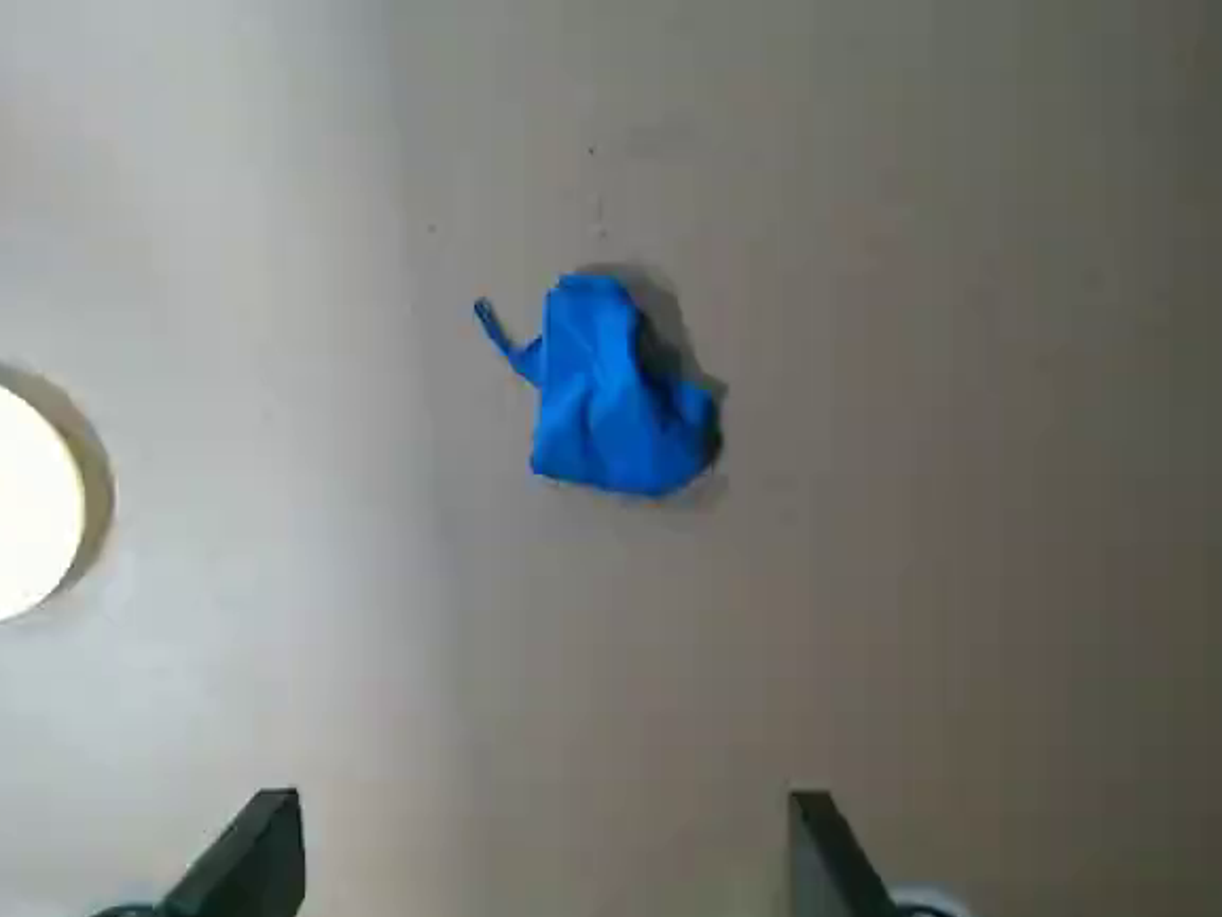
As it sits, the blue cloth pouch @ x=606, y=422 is 4.4cm tall.
